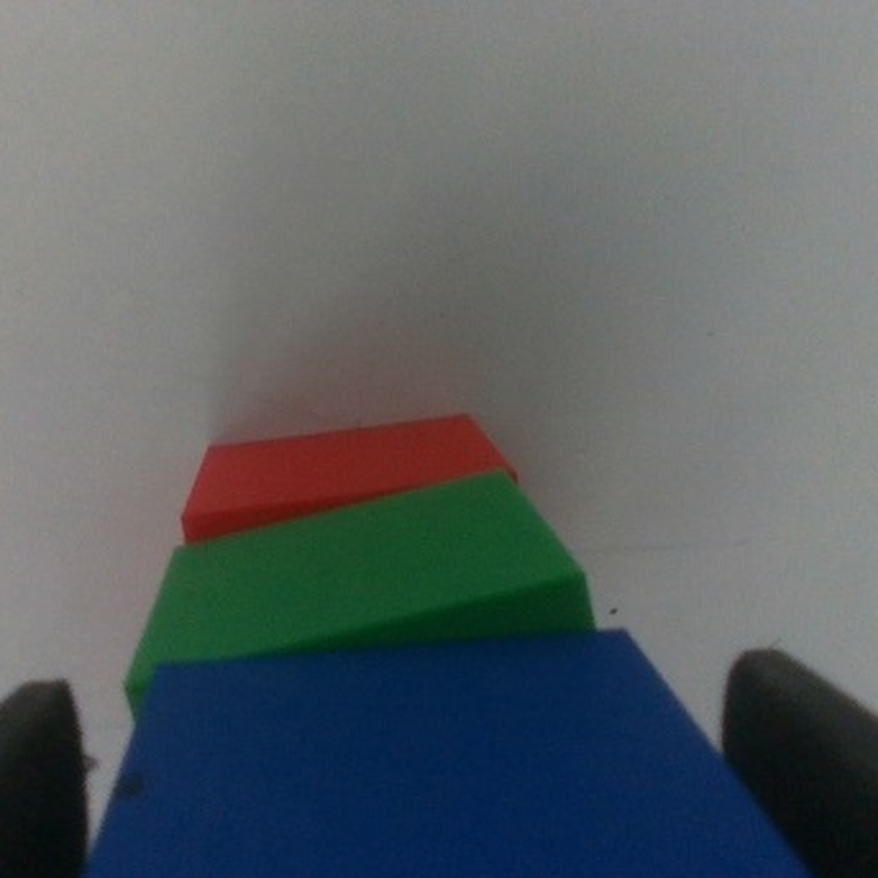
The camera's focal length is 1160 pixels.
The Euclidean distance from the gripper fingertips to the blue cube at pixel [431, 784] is 21 millimetres.
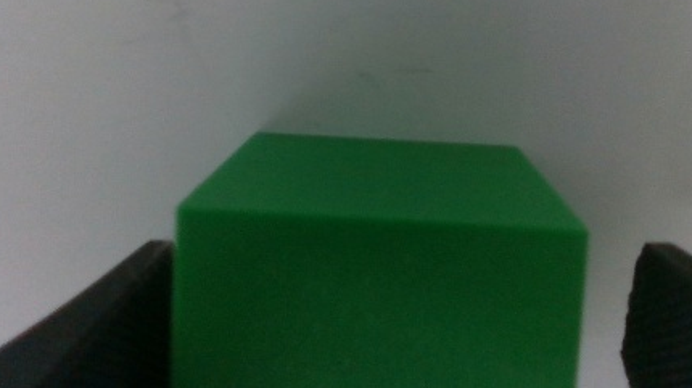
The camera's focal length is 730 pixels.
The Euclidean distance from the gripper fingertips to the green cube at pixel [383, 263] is 34 millimetres.
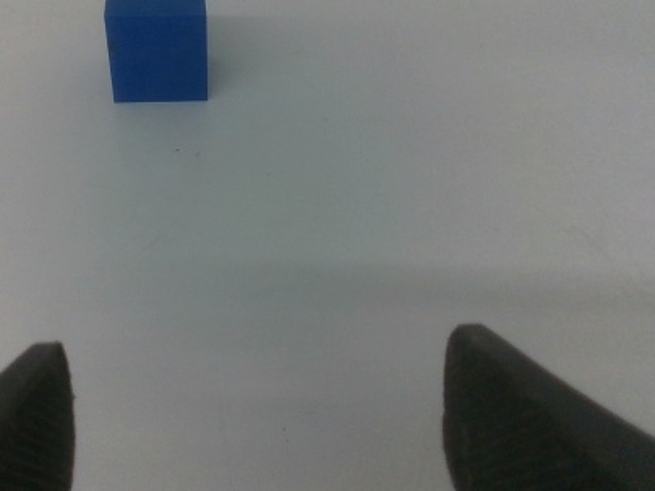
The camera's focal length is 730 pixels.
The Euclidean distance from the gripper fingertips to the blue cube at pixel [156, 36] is 279 millimetres.
